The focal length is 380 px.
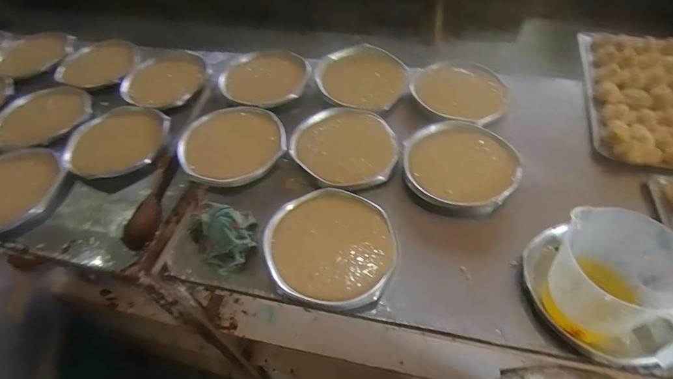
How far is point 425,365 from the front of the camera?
0.728m

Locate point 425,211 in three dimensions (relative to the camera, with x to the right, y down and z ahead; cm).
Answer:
(15.3, 3.8, 64.5)

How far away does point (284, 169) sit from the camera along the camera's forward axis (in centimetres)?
70.3

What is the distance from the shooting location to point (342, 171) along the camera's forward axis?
68.4 cm

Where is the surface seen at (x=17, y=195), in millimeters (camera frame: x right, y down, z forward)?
(-620, 11, 734)

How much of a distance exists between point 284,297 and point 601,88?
2.557ft

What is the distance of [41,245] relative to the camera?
0.654 metres

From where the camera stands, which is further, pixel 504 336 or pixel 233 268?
pixel 233 268

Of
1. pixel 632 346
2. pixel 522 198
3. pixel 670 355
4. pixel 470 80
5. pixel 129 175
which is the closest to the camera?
pixel 670 355

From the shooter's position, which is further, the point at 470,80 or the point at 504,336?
the point at 470,80

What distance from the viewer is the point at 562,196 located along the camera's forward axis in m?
0.652

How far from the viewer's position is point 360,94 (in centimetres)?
81.2

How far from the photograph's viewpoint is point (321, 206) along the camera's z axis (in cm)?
61.5

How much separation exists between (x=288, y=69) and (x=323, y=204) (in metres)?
0.434

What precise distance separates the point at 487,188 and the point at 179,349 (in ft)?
3.243

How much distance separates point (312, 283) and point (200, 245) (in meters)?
0.188

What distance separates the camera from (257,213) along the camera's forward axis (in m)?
0.656

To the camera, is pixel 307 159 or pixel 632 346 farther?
pixel 307 159

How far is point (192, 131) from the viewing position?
749mm

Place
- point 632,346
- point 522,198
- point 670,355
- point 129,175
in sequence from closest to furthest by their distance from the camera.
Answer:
point 670,355 < point 632,346 < point 522,198 < point 129,175

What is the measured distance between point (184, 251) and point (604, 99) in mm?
858

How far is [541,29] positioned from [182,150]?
250.7 cm

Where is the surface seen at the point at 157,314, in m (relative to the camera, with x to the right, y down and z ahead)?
(-0.403, 0.283, 0.853)
